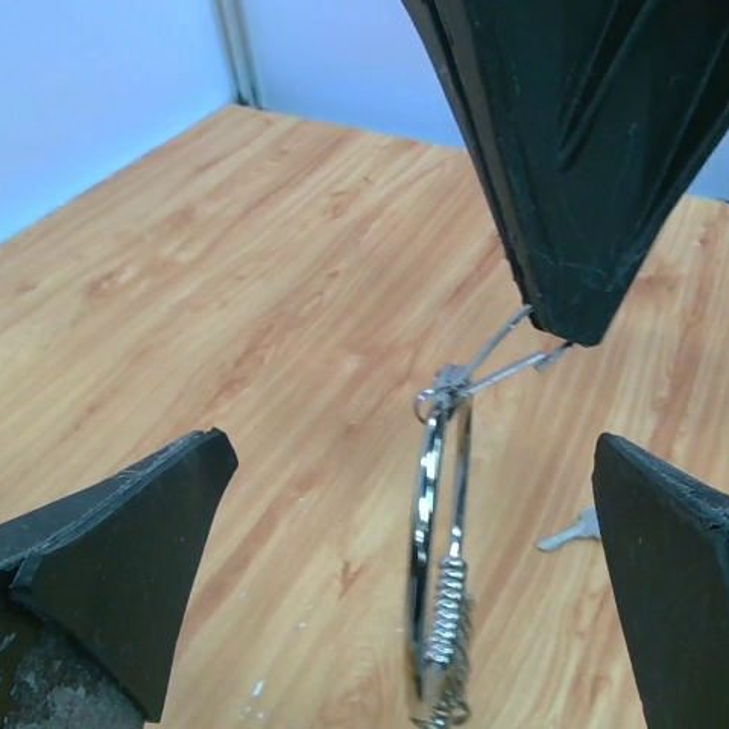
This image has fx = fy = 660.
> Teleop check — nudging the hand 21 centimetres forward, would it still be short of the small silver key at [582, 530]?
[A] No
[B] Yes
A
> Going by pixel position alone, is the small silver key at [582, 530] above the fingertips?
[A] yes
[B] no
B
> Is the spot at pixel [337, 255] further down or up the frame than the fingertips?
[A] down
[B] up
B
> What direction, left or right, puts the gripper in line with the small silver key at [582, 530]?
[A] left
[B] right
B
